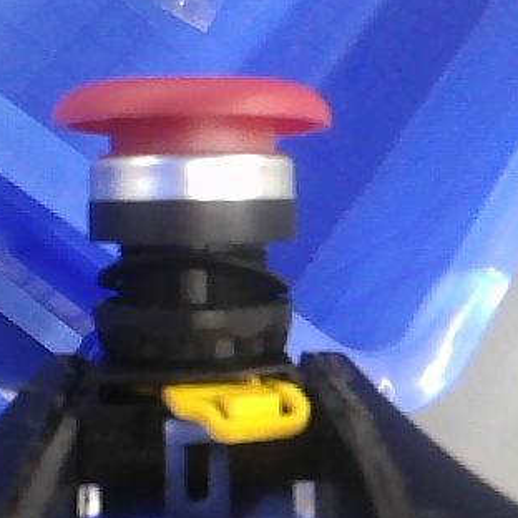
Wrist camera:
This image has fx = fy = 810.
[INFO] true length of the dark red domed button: 38mm
